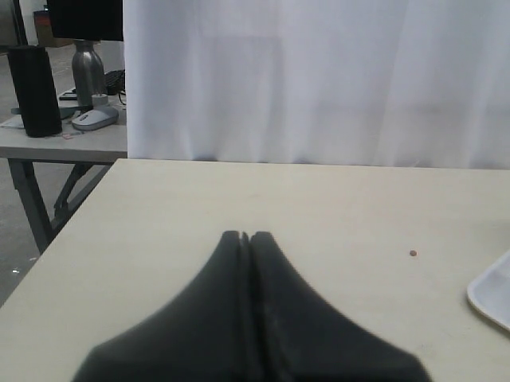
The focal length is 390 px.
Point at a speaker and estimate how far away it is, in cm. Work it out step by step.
Pixel: (29, 61)
Edges: (26, 46), (44, 136)
Apparent size = √((44 − 26)² + (136 − 46)²) = 92 px
Physical size ≈ 19.0 cm
Depth = focal length × physical size ÷ apparent size = 390 × 19.0 ÷ 92 = 80.5 cm
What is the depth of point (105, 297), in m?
0.41
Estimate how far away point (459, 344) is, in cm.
36.2
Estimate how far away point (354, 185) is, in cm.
64.1
